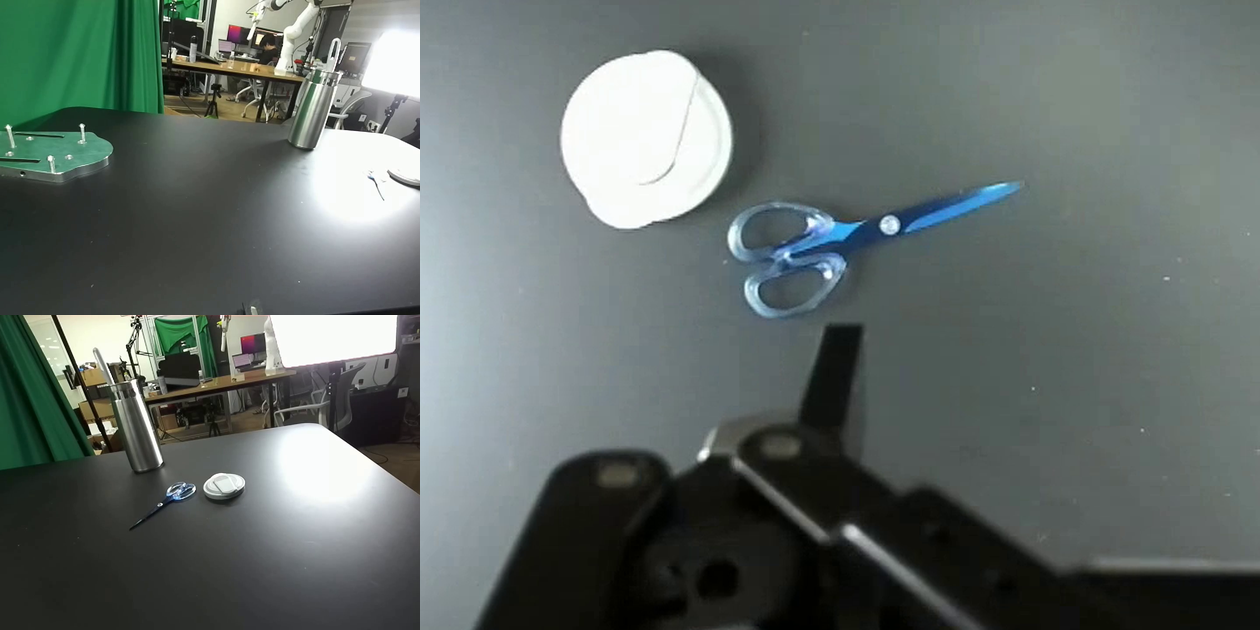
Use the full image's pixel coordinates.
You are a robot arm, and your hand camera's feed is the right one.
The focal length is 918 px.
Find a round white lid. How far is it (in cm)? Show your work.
Pixel: (647, 138)
Edges: (569, 176), (722, 100)
Apparent size = √((722 − 569)² + (176 − 100)²) = 171 px
True size ≈ 8.9 cm
Depth = focal length × true size / apparent size = 918 × 8.9 / 171 = 47.8 cm
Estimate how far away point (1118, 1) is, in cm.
50.4
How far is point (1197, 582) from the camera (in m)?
0.095
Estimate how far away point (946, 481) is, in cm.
50.9
